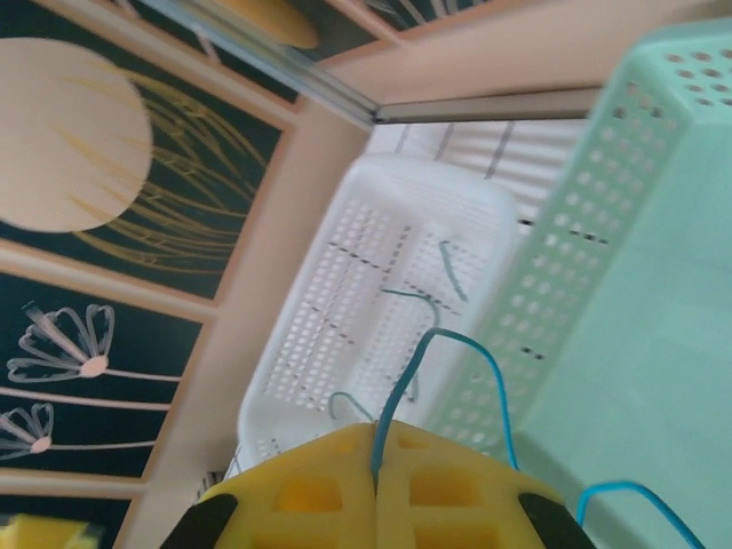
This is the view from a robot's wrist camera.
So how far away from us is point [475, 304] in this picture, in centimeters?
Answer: 28.9 cm
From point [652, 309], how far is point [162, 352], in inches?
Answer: 27.9 in
